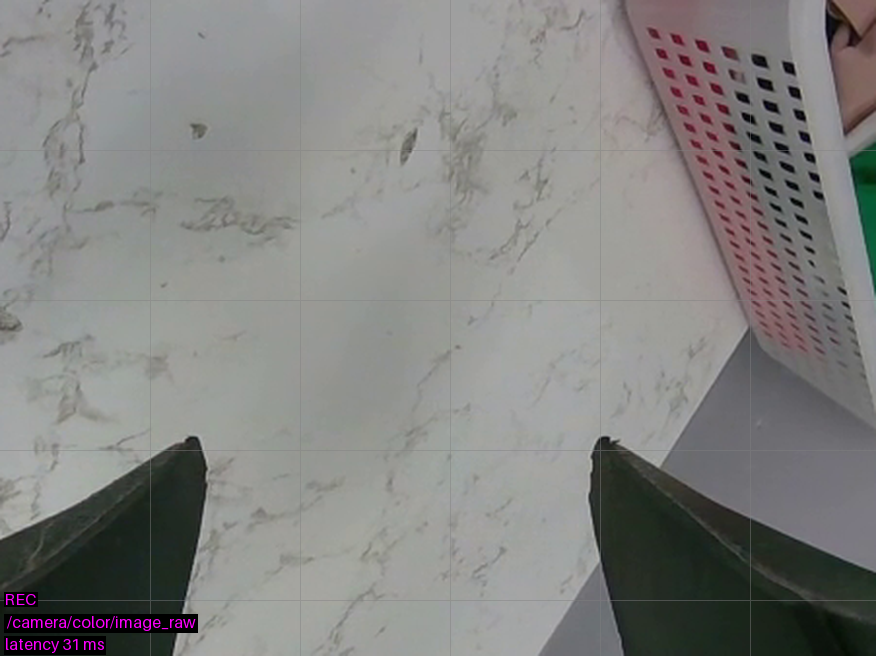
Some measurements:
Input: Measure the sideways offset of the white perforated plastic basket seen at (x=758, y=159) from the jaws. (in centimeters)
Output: right by 15 centimeters
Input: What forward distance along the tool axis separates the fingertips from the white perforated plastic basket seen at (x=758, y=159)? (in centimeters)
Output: 18 centimeters
